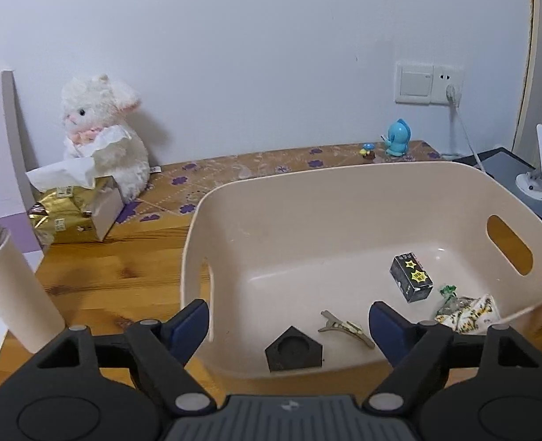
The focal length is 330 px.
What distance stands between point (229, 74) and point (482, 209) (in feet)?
1.555

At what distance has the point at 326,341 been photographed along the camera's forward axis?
0.953ft

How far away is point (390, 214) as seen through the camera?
34.6 cm

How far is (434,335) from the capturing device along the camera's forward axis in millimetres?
88

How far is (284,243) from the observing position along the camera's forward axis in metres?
0.350

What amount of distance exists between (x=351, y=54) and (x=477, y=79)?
1.058 feet

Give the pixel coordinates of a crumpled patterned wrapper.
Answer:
(466, 312)

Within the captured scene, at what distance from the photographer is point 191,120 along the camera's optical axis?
60.1 cm

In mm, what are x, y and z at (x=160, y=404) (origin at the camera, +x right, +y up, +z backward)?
(-26, -41, -63)

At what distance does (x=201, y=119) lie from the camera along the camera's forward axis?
0.603m

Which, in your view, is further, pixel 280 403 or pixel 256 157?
pixel 256 157

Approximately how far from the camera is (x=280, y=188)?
31.6cm

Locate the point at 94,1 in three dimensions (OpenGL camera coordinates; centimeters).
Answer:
(-32.7, 39.6, -43.4)

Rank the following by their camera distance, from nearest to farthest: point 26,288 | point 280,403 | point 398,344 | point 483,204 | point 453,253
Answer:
point 280,403 → point 398,344 → point 26,288 → point 483,204 → point 453,253

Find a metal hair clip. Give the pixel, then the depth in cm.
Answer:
(344, 328), 29.7 cm

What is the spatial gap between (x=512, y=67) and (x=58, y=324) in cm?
100.1

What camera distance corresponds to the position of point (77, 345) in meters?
0.082

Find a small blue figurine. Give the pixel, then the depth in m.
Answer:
(398,137), 0.578 m

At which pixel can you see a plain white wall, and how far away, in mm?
(245, 49), 536 mm

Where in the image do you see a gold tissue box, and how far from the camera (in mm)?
(68,213), 430 mm

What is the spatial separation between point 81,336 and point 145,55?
0.572 metres

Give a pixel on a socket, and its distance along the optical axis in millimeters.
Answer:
[441, 86], 601 millimeters
